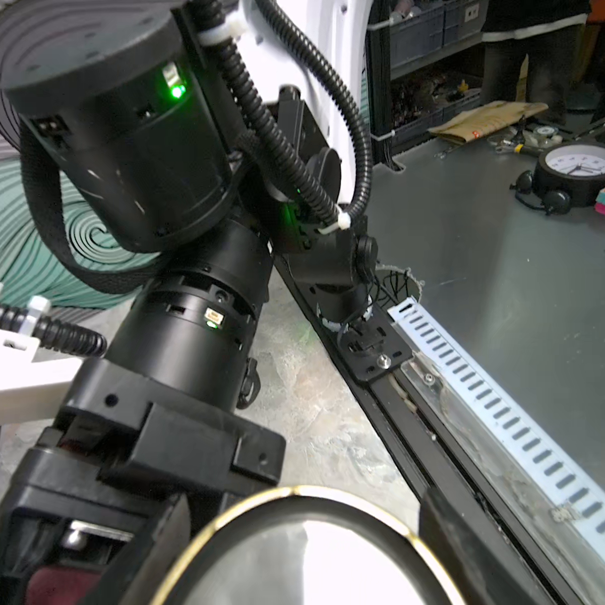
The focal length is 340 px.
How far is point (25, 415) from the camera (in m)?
0.11
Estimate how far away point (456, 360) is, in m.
0.37
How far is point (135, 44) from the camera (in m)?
0.10
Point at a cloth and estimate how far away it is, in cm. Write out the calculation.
Location: (473, 124)
Opposite edges: (437, 136), (536, 103)
Size in the image = √((536 − 437)² + (136 − 103)²) = 104 px
True size ≈ 21.5 cm
Distance from the camera = focal length × true size ÷ size in the image = 340 × 21.5 ÷ 104 = 70.3 cm
